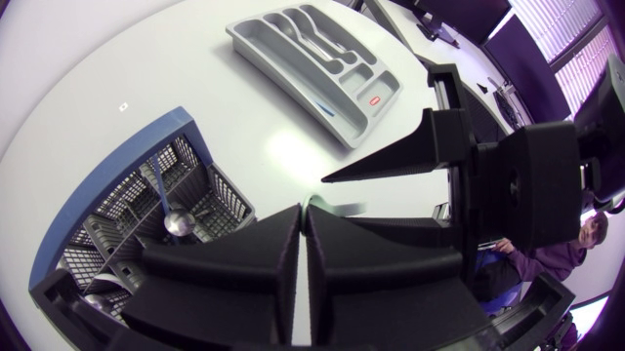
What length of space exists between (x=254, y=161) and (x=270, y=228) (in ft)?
0.943

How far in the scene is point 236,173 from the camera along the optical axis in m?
0.332

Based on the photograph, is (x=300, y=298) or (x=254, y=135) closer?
(x=300, y=298)

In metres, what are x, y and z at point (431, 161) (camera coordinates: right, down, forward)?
(0.065, 0.001, 0.099)

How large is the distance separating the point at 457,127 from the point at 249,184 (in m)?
0.292

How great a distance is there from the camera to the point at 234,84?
395 millimetres

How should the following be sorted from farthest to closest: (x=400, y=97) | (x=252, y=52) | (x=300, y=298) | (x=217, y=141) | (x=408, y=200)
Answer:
(x=400, y=97), (x=408, y=200), (x=252, y=52), (x=217, y=141), (x=300, y=298)

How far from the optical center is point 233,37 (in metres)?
0.377

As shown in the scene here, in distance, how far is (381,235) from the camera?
11.3cm

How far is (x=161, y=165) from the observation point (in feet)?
0.861

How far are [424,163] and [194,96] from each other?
0.385m

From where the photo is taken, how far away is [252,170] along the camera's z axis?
0.342 metres

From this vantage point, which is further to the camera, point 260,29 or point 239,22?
point 260,29

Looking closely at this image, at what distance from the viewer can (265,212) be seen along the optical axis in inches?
12.70

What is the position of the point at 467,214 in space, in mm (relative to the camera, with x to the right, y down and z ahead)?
(85, 29, 89)

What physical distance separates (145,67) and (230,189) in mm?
366

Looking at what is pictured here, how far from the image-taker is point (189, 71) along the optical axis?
376 mm

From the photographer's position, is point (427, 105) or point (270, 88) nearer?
point (270, 88)

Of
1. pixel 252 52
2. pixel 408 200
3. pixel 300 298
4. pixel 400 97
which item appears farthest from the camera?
pixel 400 97

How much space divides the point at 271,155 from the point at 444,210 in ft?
1.212

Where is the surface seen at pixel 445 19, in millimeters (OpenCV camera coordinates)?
(752, -739, 812)

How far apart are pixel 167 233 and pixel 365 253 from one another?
0.292m

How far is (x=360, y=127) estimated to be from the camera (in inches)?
16.79
